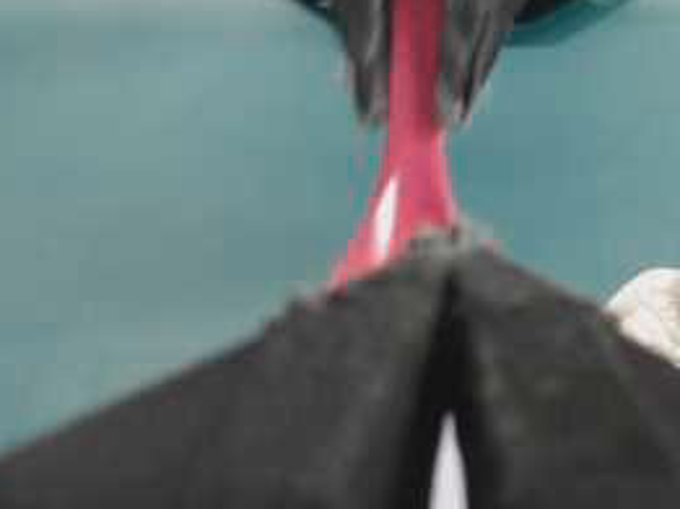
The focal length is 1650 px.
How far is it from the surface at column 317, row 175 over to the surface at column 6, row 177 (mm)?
Looks like 117 millimeters.
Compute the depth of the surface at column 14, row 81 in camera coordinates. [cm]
68.3 centimeters, roughly.
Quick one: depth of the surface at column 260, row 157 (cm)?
Maybe 62.9 centimeters.
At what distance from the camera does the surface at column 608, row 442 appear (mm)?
It's roughly 72 millimeters from the lens.
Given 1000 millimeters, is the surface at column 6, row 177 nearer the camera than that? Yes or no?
Yes.
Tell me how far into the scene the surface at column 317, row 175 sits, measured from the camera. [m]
I'd say 0.616 meters.
